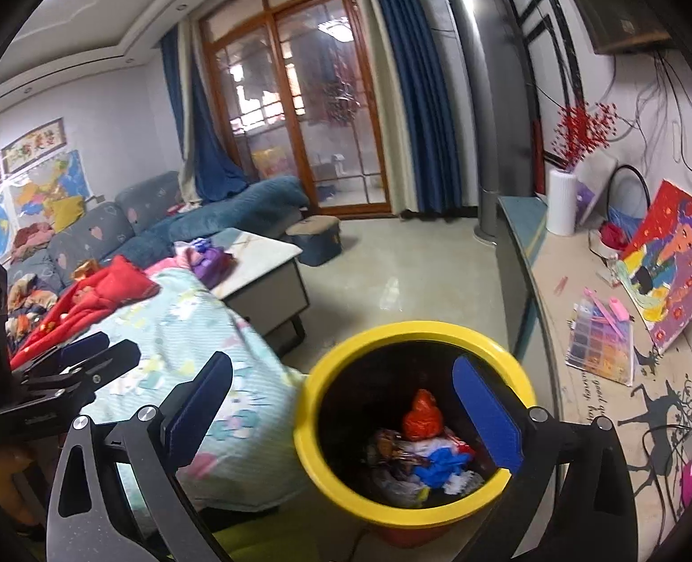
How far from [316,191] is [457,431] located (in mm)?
2494

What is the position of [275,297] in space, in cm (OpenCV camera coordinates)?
(-25.2, 5.9, 96.3)

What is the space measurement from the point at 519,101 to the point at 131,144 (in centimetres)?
380.5

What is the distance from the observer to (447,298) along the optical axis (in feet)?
4.00

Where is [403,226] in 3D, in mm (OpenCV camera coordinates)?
(434, -408, 2007)

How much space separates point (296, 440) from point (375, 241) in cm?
170.3

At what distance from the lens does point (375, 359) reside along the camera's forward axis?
1.229 feet

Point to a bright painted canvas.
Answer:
(666, 264)

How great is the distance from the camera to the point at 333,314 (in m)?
1.29

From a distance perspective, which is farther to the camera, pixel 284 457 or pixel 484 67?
pixel 484 67

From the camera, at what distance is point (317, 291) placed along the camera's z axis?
1.49 m

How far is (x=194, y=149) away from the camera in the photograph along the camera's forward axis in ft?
7.06

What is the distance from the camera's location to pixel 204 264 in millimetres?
808

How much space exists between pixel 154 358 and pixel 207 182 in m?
2.42

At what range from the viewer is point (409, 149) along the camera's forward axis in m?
1.68

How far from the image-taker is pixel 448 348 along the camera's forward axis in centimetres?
35.5

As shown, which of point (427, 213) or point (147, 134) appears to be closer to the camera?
point (427, 213)

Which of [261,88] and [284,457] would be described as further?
[261,88]

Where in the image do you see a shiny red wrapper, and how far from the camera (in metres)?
[422, 417], 0.381 metres

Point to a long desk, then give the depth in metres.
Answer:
[568,309], 0.411 metres
